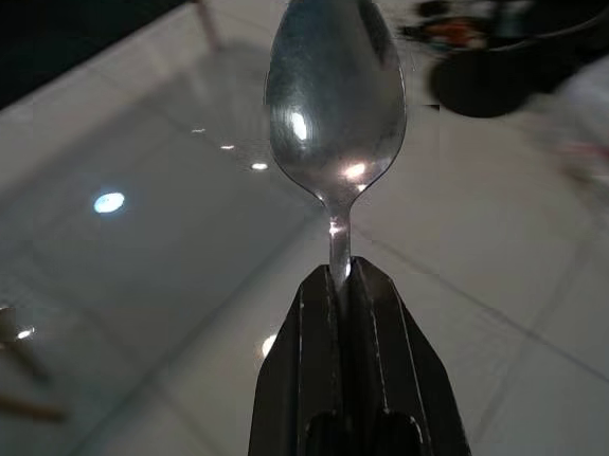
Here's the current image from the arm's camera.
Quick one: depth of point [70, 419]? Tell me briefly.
Roughly 85.7 centimeters.
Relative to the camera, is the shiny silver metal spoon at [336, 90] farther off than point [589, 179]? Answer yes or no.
No
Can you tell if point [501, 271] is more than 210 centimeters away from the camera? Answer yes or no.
No
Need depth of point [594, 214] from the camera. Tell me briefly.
97.3 centimeters, roughly.
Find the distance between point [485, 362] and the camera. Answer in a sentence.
The depth is 82.5 centimeters.
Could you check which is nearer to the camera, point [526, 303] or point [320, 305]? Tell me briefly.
Point [320, 305], it seems.
